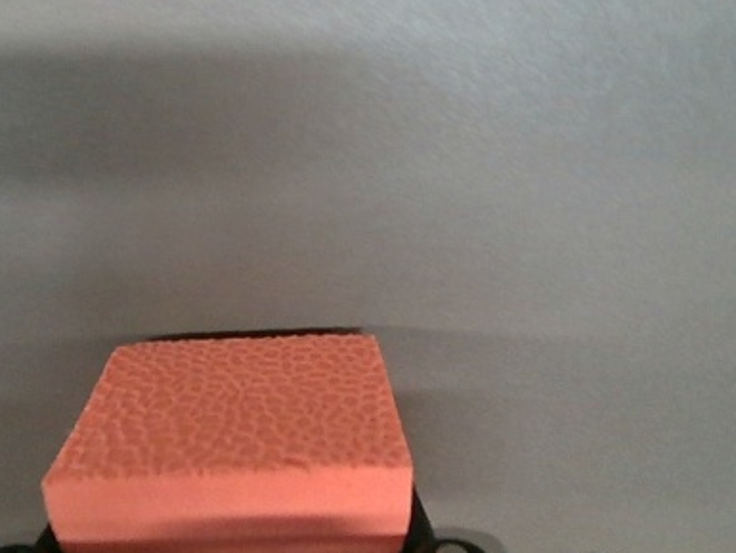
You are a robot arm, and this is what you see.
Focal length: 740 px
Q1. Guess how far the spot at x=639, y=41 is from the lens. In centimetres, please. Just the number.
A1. 16

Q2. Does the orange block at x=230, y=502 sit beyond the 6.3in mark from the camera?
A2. no

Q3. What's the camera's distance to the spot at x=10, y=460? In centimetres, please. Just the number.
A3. 17

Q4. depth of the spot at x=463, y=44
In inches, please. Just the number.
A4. 6

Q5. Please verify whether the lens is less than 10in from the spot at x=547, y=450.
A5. yes

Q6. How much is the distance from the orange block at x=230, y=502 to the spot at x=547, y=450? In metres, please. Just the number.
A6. 0.10

